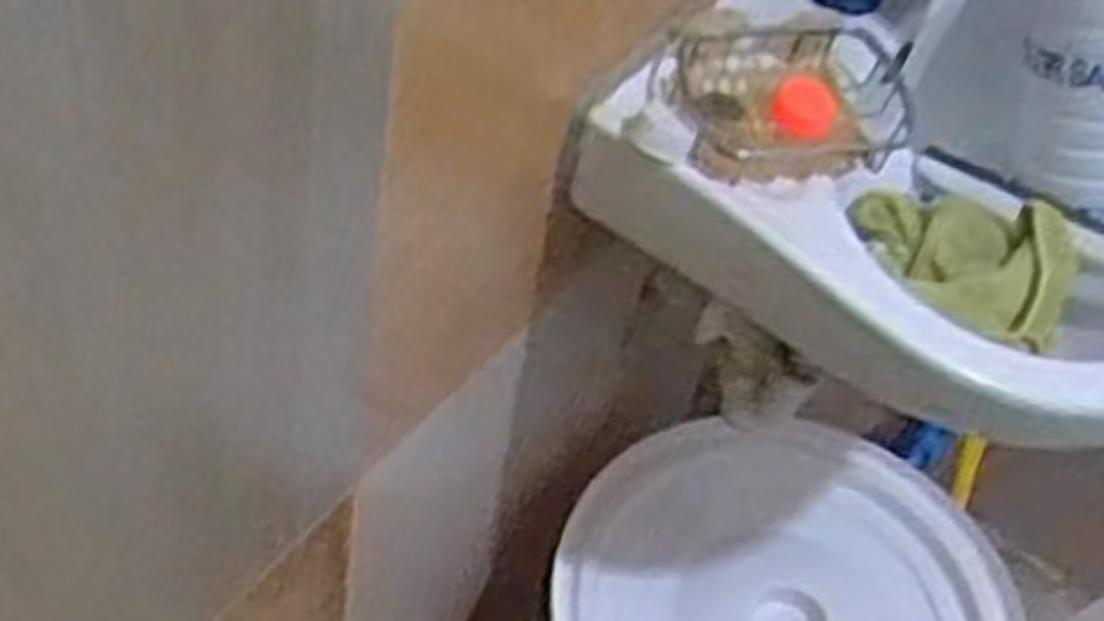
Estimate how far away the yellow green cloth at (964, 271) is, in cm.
83.6
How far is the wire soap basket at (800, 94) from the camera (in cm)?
80.5
